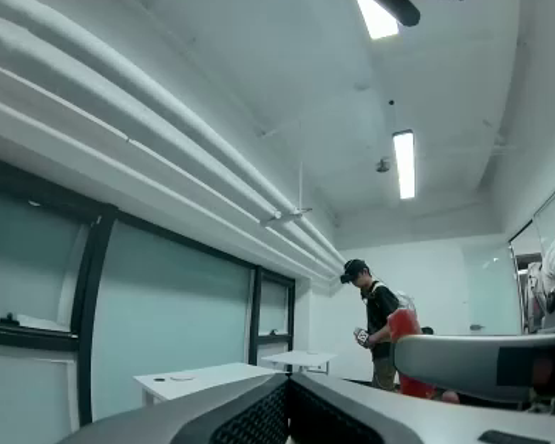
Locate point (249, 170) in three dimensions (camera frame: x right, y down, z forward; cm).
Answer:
(-17.4, -31.7, 134.4)

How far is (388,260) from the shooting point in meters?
3.486

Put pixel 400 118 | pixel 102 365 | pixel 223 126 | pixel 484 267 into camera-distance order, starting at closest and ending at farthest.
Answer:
pixel 102 365 → pixel 223 126 → pixel 400 118 → pixel 484 267

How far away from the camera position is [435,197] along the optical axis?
350.7cm

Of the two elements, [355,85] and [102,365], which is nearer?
[102,365]

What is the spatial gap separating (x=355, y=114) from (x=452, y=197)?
2.603 m

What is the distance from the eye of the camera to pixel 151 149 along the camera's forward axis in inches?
44.39

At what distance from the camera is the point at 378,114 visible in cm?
228.8

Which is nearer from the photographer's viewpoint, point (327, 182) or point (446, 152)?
point (446, 152)

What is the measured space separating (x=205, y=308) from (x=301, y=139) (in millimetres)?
2278

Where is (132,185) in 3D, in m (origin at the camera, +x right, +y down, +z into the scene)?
(-0.871, -0.256, 1.203)

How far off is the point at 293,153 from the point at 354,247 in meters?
2.095

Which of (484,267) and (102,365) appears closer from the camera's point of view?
(102,365)

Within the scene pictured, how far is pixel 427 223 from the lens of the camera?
3401mm

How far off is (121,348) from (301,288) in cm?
243.8

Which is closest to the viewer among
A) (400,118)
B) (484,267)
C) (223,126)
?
(223,126)

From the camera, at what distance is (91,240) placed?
112.4 centimetres

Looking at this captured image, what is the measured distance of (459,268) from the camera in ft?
9.182

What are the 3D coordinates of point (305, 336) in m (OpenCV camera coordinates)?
(0.396, 1.609, 2.699)

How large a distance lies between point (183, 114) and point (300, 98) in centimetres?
158.3

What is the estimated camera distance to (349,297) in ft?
11.613

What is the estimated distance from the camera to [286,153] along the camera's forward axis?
286.7 centimetres

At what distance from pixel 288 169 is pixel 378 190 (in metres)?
1.721
